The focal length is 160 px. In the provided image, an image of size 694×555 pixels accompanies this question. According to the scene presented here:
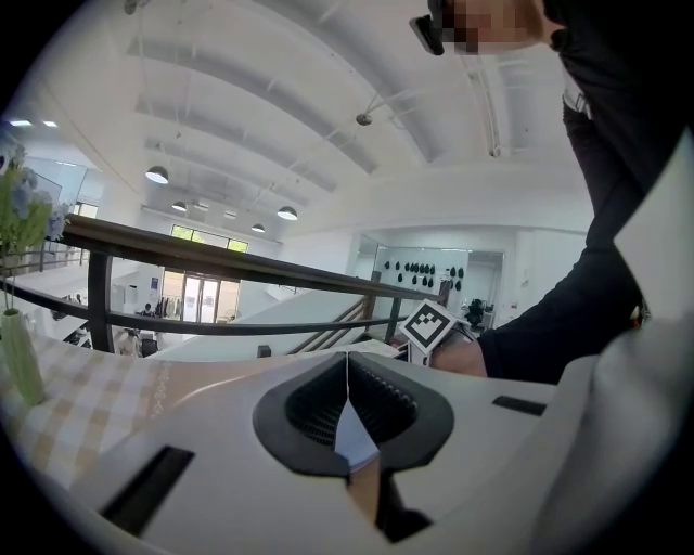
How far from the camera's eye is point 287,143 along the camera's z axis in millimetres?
3088

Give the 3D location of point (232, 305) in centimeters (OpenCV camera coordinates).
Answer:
(-555.2, 153.2, 706.0)

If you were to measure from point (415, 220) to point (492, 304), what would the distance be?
5441mm

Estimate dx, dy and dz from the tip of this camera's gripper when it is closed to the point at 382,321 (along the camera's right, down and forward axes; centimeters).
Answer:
(22.9, 25.6, 92.1)

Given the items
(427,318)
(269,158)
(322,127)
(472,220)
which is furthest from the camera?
(269,158)

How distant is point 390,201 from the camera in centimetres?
329.4

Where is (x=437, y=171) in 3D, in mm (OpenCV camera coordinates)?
(1753, -1959, 2597)

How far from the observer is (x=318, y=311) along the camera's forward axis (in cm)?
252.7

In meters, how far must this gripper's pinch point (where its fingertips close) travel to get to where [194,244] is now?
0.493

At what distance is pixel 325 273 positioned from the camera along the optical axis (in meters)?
0.664

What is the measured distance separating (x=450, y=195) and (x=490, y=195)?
2.201 ft

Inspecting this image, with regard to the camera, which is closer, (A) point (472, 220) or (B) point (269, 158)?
(A) point (472, 220)

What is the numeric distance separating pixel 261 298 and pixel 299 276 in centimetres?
835.0

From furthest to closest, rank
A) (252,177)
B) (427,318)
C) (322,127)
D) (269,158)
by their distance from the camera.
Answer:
(252,177) → (269,158) → (322,127) → (427,318)

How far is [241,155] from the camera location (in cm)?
331.7

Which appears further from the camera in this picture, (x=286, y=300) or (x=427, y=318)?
(x=286, y=300)

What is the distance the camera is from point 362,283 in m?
0.821

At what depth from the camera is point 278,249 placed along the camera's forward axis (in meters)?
7.503

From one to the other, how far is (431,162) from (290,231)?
5634 millimetres

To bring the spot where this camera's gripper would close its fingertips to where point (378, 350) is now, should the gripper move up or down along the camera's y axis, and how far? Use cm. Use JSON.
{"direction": "down", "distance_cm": 25.5}

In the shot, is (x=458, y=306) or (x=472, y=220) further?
(x=458, y=306)

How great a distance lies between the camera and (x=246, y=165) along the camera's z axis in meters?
3.733

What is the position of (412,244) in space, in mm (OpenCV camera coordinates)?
(2058, -915, 4804)

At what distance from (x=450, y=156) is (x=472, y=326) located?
6.038 metres

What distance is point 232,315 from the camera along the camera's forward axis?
707.1 cm

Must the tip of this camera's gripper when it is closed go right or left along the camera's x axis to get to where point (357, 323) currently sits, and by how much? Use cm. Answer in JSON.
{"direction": "right", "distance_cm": 5.4}

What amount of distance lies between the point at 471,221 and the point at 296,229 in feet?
18.664
